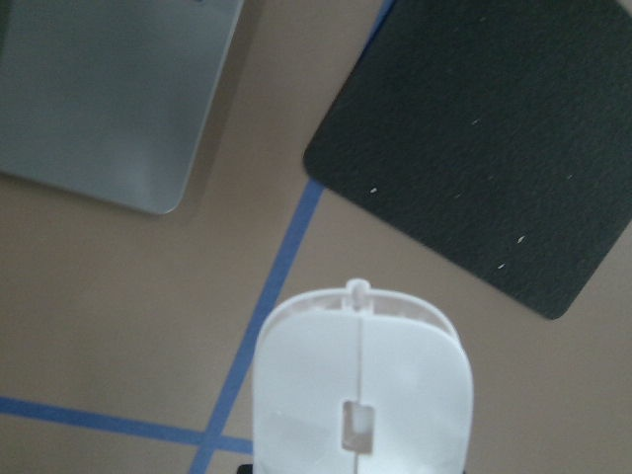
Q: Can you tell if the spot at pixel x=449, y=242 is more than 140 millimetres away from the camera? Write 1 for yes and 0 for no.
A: 1
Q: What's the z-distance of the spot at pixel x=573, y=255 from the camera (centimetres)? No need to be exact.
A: ~29 centimetres
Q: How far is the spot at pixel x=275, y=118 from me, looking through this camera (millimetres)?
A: ~228 millimetres
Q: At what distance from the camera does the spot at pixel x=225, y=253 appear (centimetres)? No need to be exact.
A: ~24 centimetres
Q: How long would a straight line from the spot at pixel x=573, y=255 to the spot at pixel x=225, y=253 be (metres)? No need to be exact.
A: ~0.22 metres
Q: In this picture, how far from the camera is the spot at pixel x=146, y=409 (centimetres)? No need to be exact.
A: ~26 centimetres
